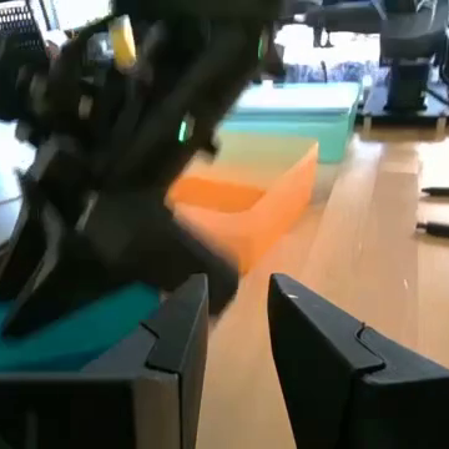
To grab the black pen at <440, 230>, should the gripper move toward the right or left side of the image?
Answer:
Right
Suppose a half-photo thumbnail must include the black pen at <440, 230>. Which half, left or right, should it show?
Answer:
Right
